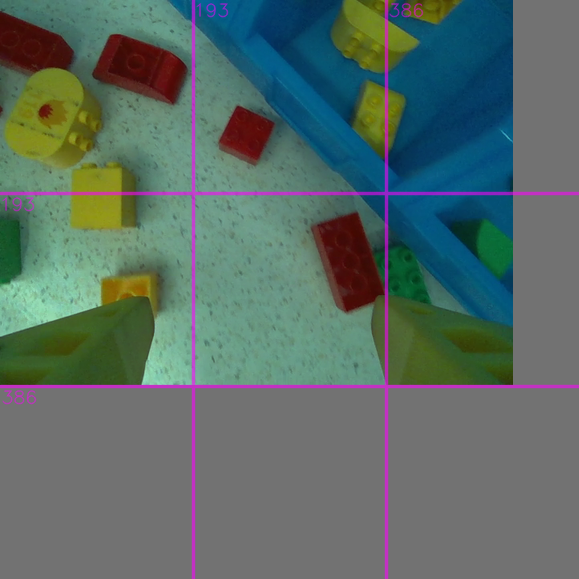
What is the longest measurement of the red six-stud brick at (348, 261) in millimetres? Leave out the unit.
63
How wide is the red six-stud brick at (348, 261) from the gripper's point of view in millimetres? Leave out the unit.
35
